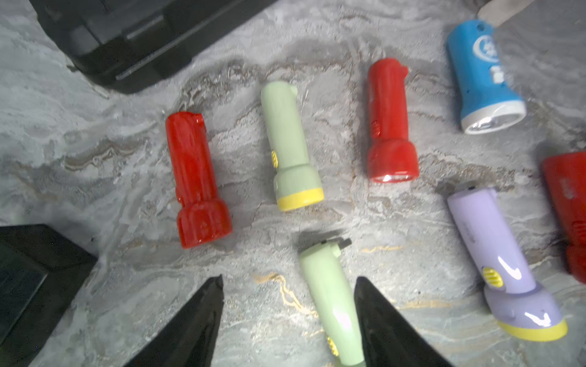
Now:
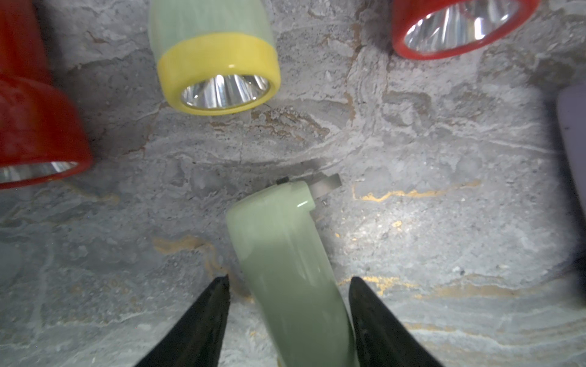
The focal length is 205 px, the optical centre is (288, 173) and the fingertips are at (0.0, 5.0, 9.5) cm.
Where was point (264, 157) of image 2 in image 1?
[311, 229]
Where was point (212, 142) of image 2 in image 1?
[285, 221]
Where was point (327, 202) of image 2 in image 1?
[344, 252]
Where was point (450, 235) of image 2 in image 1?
[409, 271]
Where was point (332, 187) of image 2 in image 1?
[347, 244]
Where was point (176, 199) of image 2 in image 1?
[266, 252]
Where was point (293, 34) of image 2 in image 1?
[323, 170]
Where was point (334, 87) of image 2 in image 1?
[344, 194]
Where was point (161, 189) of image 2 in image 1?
[258, 246]
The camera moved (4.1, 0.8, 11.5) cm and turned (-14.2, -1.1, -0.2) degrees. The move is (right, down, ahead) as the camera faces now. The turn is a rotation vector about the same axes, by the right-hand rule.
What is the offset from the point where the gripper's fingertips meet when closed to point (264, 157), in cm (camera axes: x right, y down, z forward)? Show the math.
Same point in image 1: (311, 229)
Lens distortion: small
Corrected for the turn = (311, 229) rotated by (14.2, 1.1, 0.2) degrees = (314, 177)
Disparity in x = 314 - 264 = 50 px
Pixels from centre = 314 - 288 = 26 px
Depth = (focal length * move right - pixels from centre * move ahead) / disparity = (205 * 4.1 - 26 * 11.5) / 50 = (840.5 - 299) / 50 = 541.5 / 50 = 10.8 cm
Right of the camera = (x - centre x) * depth / focal length = (264 - 288) * 10.8 / 205 = -1.3 cm
Down from the camera = (y - centre y) * depth / focal length = (157 - 173) * 10.8 / 205 = -0.8 cm
From the fingertips = (right, down, depth) - fingertips = (-1.3, -0.8, 10.8) - (0.0, 5.0, 9.5) = (-1.3, -5.8, 1.3) cm
Between the fingers? no
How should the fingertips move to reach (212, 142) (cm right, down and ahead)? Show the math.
Same point in image 1: (285, 221)
Lens distortion: small
Corrected for the turn = (285, 221) rotated by (14.2, 1.1, 0.2) degrees = (289, 169)
Disparity in x = 289 - 212 = 77 px
Pixels from centre = 289 - 288 = 1 px
Depth = (focal length * move right - pixels from centre * move ahead) / disparity = (205 * 4.1 - 1 * 11.5) / 77 = (840.5 - 11.5) / 77 = 829 / 77 = 10.8 cm
Right of the camera = (x - centre x) * depth / focal length = (212 - 288) * 10.8 / 205 = -4.0 cm
Down from the camera = (y - centre y) * depth / focal length = (142 - 173) * 10.8 / 205 = -1.6 cm
From the fingertips = (right, down, depth) - fingertips = (-4.0, -1.6, 10.8) - (0.0, 5.0, 9.5) = (-4.0, -6.6, 1.3) cm
Between the fingers? no
